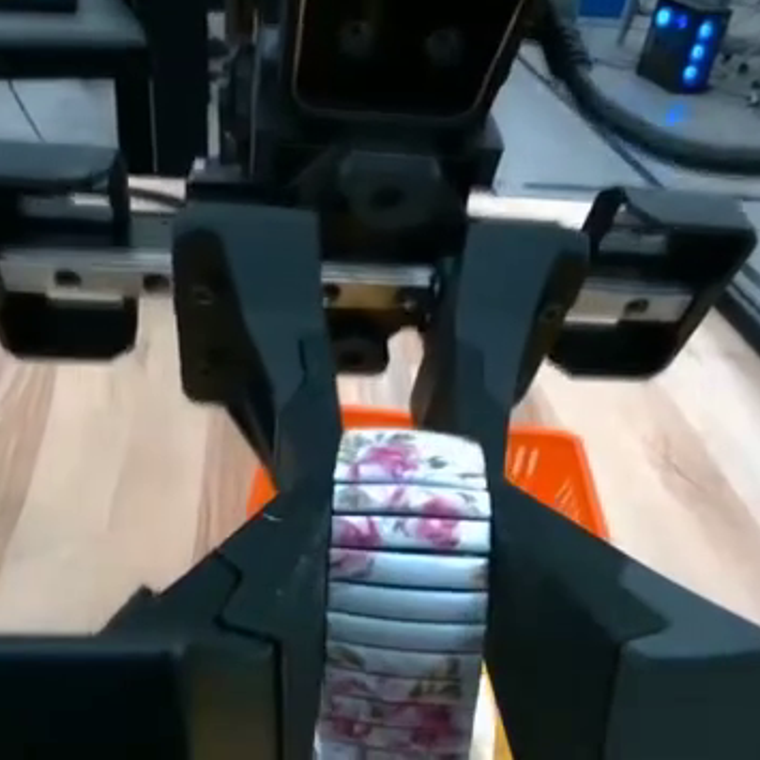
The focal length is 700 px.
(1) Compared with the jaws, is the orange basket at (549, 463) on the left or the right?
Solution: right
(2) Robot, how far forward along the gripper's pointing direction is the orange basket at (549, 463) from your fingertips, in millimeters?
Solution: 212
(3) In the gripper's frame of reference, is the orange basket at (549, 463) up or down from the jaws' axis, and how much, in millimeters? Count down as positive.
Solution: 105
